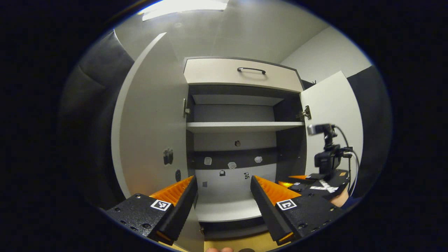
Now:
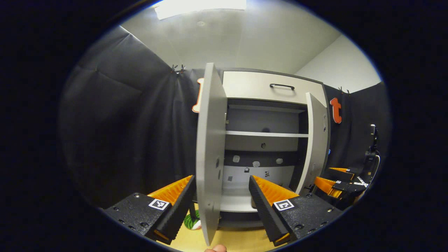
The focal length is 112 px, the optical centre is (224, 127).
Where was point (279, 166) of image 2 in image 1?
[259, 166]
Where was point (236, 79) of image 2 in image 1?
[201, 66]
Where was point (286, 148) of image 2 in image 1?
[263, 145]
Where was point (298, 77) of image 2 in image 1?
[270, 63]
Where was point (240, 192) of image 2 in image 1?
[217, 199]
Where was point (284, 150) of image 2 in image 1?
[261, 147]
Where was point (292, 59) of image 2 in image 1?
[266, 60]
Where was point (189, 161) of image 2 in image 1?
hidden
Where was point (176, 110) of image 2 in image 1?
hidden
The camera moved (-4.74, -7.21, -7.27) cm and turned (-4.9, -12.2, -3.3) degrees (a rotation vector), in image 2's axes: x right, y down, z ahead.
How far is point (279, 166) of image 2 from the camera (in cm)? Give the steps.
Same point in image 1: (259, 166)
Lens distortion: too large to triangulate
Depth by eye ≈ 63.7 cm
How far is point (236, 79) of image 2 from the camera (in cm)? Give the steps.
Same point in image 1: (201, 66)
Lens distortion: too large to triangulate
Depth by eye ≈ 41.4 cm
